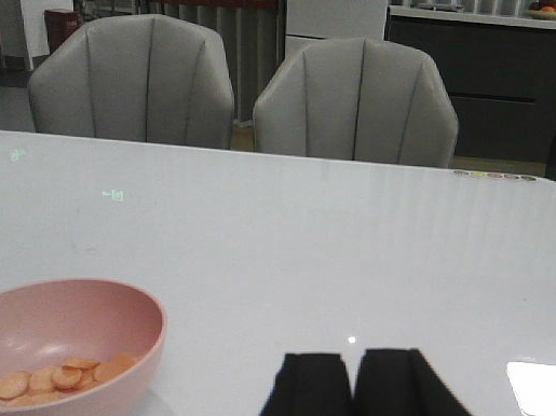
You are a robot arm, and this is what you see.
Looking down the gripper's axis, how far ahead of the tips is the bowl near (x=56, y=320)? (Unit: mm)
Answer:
235 mm
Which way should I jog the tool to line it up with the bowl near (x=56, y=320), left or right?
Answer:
left
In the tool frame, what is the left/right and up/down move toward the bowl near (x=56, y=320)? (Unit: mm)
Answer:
left: 204 mm, down: 111 mm
